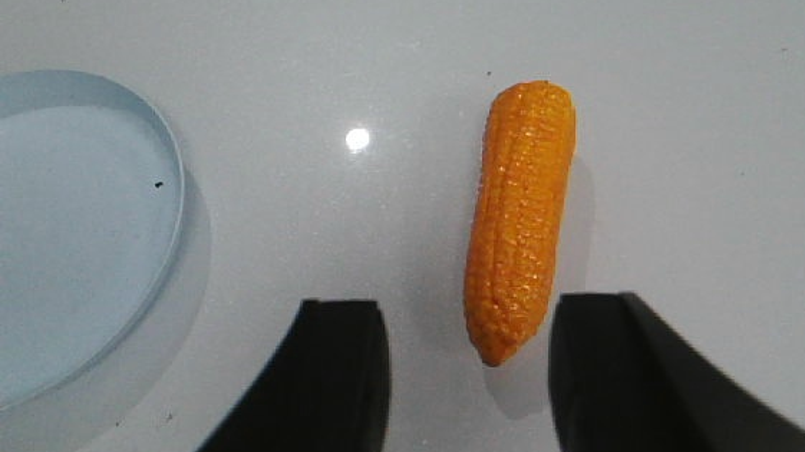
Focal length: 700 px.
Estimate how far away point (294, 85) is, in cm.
40.2
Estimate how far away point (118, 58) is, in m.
0.418
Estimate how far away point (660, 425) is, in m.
0.085
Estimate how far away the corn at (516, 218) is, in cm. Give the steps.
True span ≈ 13.4 cm
Edges: (493, 364), (539, 81)
Span in pixels = √((539 − 493)² + (364 − 81)²) = 287 px
Distance = focal length × true span ÷ span in pixels = 700 × 13.4 ÷ 287 = 32.7 cm
